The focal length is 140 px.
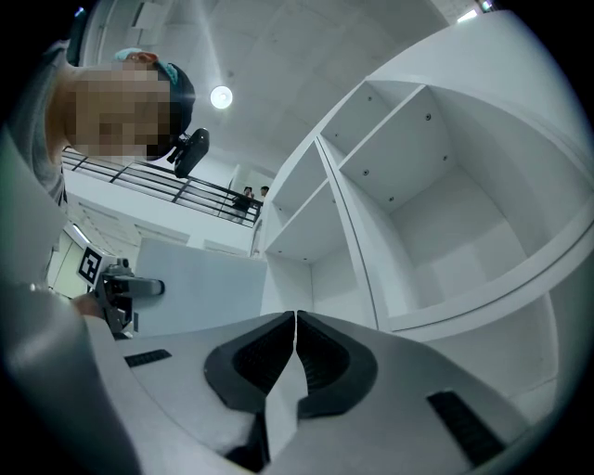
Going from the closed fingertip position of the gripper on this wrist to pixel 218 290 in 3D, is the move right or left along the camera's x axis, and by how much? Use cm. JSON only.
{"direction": "left", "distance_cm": 12.5}

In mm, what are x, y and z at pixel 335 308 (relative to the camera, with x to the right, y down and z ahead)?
(136, 243, 465)

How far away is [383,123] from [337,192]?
6.55 inches

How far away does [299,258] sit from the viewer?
61.9cm

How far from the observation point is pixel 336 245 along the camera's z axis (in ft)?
1.755

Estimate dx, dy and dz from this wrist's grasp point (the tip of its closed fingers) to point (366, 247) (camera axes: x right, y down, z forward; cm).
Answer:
(9.9, -4.4, 7.1)

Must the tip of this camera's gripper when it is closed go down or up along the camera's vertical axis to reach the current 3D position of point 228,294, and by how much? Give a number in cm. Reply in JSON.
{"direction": "down", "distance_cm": 3.8}

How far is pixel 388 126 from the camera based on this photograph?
0.196 metres

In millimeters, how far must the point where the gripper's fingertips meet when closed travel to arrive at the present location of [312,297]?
521

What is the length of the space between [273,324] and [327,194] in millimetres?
320

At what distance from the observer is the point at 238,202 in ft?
8.638

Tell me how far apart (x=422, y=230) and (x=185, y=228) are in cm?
233.2

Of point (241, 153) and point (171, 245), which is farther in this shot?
point (241, 153)

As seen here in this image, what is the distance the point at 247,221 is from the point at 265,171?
1.585 m

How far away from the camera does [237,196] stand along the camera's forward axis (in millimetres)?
2633

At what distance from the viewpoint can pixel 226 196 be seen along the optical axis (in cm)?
254.0

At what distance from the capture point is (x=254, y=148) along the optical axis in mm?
3234

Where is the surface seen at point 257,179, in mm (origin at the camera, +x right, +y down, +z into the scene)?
(-1053, -1615, 3441)

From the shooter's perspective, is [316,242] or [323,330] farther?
[316,242]

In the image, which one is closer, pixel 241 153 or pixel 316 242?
pixel 316 242

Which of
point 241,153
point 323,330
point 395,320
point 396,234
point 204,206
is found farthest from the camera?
point 241,153

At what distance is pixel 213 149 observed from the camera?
9.490 feet

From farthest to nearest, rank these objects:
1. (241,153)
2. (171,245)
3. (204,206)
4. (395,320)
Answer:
(241,153), (204,206), (171,245), (395,320)

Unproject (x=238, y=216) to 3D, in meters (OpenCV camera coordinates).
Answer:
(-1.057, -0.436, 2.402)

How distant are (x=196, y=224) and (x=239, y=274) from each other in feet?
6.756

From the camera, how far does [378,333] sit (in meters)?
0.065

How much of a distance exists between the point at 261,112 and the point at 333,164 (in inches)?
148.15
